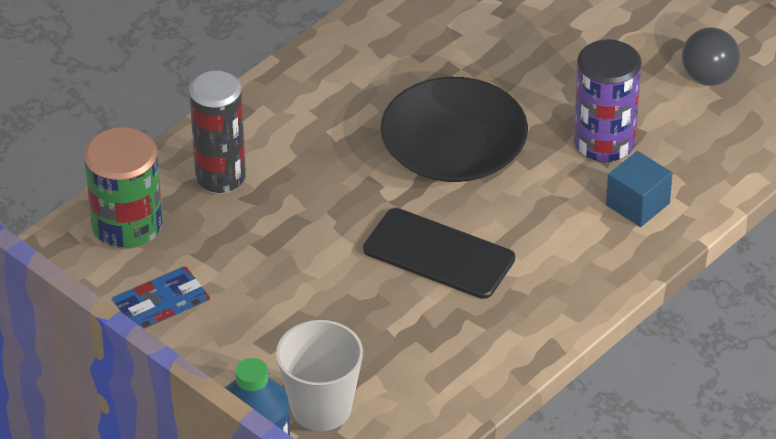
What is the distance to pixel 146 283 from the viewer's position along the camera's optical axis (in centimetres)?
328.4

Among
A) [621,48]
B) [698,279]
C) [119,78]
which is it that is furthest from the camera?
[119,78]

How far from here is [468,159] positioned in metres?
3.400

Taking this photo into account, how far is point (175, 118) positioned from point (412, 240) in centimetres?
151.7

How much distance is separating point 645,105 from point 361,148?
12.21 inches

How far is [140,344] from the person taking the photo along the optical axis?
2.971 meters

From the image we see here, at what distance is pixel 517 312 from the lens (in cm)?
325.5

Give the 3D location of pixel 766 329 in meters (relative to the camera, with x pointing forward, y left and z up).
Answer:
(4.485, -0.525, -0.153)

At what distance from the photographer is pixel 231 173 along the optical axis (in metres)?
3.351

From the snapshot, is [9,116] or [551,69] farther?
[9,116]

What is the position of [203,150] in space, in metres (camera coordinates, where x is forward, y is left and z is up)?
(3.327, 0.190, 0.071)

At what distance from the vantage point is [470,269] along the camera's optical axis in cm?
328.5

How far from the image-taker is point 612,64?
3328 mm

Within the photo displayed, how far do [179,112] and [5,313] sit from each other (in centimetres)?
168.1

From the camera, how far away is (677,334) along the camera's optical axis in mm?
4480

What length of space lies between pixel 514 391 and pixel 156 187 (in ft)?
1.395
